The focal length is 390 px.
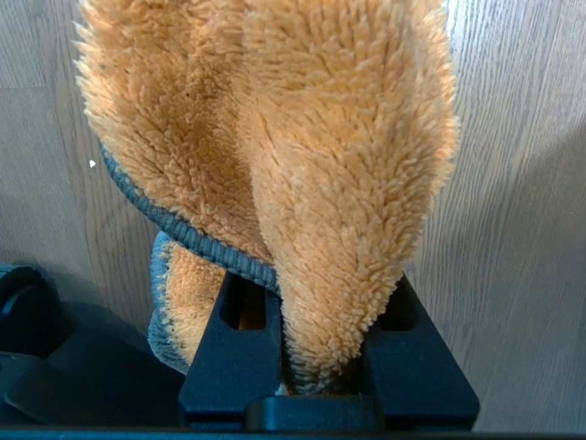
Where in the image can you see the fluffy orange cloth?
[310,121]

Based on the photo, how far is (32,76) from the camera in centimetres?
38.5

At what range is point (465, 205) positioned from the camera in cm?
44.5

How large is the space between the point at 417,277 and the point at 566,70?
0.26 metres

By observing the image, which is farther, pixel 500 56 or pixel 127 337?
pixel 127 337

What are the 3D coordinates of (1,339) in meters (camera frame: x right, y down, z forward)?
(-0.310, 0.127, 0.397)

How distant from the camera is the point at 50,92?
39.3 cm

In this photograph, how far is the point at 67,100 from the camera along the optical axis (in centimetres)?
39.6

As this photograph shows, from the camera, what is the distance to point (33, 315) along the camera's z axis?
45.5cm

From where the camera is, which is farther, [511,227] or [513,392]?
[513,392]

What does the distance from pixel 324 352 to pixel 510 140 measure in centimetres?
41.6

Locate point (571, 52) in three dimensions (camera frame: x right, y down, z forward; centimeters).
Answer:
(26.5, -15.9, 38.3)

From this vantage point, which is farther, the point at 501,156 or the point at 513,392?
the point at 513,392

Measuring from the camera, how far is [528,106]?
1.321 ft

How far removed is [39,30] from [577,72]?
525 mm

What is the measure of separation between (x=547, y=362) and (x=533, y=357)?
2.6 cm

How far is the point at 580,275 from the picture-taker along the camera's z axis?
498 millimetres

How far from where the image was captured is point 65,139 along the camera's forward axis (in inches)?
16.26
